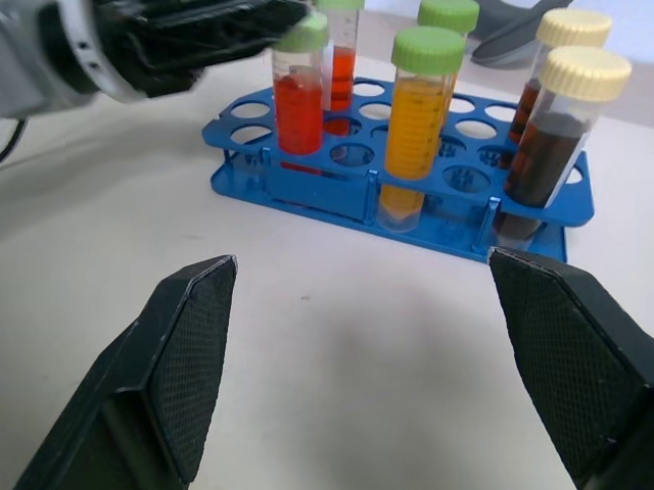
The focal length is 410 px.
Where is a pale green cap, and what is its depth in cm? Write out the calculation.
Position in the image: (427, 51)
Edge pixels: (393, 51), (463, 51)
Size in the image = 463 - 393 = 70 px
Physical size ≈ 3.3 cm
Depth = focal length * physical size / size in the image = 410 * 3.3 / 70 = 19.3 cm
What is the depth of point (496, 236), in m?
0.249
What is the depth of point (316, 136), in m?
0.253
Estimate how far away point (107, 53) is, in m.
0.201
